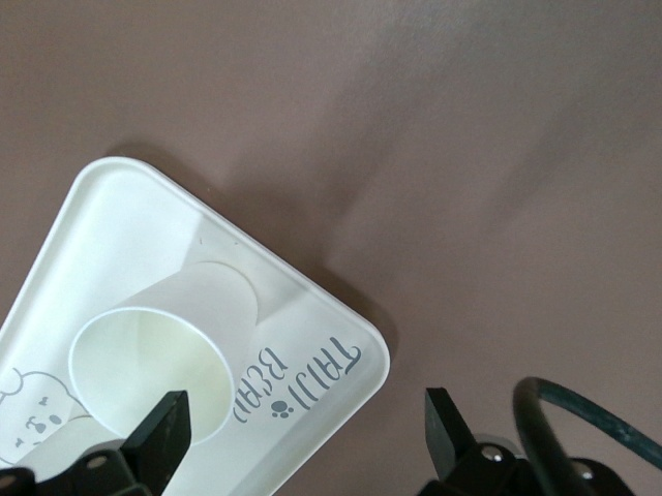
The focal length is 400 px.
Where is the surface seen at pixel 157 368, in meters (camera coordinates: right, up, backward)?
(-0.099, -0.067, -0.224)

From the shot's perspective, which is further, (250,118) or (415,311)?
(415,311)

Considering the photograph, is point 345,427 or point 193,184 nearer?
point 193,184

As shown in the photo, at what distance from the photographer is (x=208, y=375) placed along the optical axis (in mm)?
224

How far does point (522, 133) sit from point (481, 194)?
0.038 m

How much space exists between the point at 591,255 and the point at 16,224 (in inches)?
13.92

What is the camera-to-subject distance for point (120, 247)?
24.8 cm

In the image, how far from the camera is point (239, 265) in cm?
24.6

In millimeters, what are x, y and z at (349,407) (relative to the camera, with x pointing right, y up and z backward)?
(10, -104, -264)

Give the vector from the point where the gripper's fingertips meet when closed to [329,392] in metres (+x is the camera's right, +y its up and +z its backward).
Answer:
(0.008, -0.037, -0.107)

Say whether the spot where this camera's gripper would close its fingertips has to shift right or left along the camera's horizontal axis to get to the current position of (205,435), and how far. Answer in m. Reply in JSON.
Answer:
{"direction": "left", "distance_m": 0.049}

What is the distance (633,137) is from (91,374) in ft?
0.971

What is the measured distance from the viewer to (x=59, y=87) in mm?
224

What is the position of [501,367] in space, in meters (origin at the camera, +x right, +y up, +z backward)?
(0.109, -0.076, -0.258)

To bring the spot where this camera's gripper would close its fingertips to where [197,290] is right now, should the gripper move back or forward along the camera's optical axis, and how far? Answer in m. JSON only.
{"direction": "forward", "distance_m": 0.036}

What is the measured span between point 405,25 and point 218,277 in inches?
6.57

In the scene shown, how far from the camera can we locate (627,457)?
0.890 feet

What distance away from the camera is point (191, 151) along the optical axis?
9.03 inches

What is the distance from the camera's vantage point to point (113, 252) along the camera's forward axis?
9.81 inches

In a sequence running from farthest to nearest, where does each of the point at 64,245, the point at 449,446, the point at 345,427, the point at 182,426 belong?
the point at 345,427, the point at 64,245, the point at 182,426, the point at 449,446

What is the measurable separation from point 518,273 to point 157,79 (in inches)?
9.20

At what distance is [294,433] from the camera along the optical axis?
0.285 metres

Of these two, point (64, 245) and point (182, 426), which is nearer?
point (182, 426)

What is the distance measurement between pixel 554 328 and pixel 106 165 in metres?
0.283

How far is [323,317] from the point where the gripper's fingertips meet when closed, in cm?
9.1

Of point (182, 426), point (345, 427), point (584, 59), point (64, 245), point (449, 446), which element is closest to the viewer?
point (449, 446)

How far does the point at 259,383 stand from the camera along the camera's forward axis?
27.5 cm
